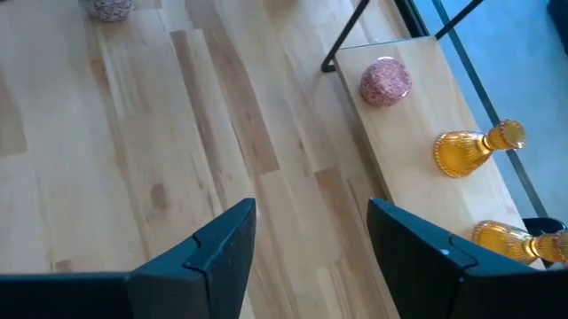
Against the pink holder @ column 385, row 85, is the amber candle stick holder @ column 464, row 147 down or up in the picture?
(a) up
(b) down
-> (b) down
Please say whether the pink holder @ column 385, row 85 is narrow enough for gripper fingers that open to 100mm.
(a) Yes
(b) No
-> (a) Yes
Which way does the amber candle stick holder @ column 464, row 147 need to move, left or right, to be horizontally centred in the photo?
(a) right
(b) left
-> (b) left
